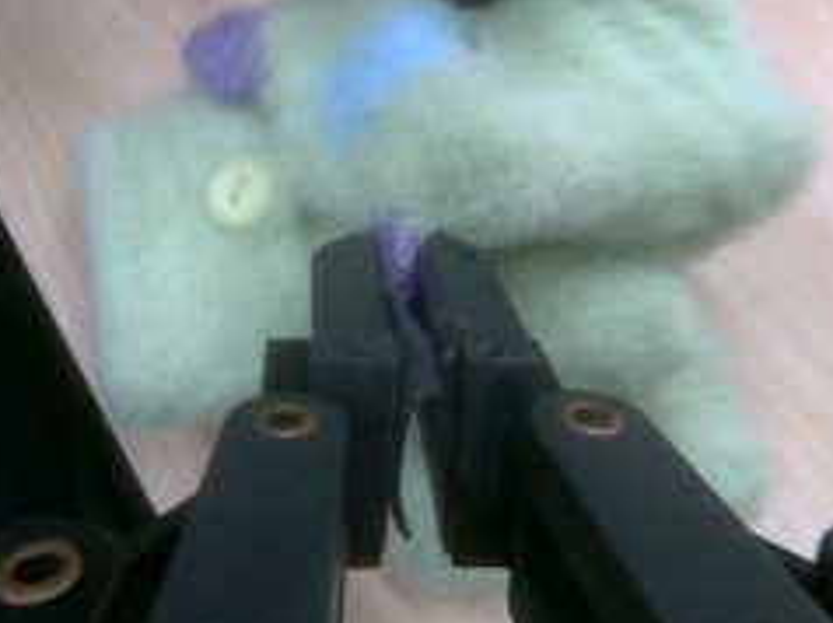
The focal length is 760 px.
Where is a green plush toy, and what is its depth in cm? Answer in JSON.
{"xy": [565, 124], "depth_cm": 10.6}
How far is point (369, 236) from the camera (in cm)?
10.4
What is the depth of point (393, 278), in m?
0.094
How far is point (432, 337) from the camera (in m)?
0.085
